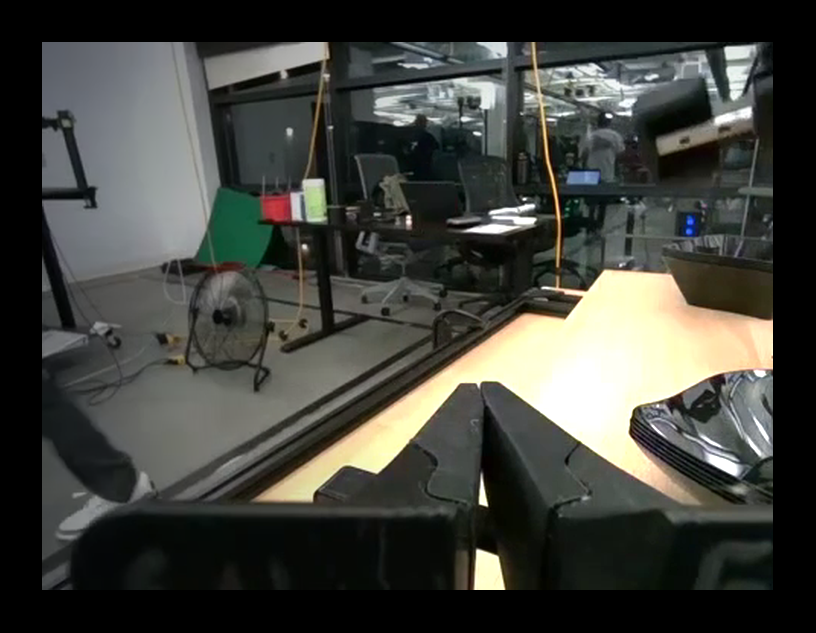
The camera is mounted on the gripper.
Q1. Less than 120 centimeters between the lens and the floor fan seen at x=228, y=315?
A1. no

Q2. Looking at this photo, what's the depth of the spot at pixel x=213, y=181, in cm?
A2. 513 centimeters

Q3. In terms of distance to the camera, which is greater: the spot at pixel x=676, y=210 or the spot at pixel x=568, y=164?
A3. the spot at pixel x=568, y=164

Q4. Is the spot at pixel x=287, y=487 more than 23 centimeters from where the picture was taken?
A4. yes

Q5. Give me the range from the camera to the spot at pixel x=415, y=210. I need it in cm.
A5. 270 centimeters

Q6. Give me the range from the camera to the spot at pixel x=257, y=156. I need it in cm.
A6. 487 centimeters

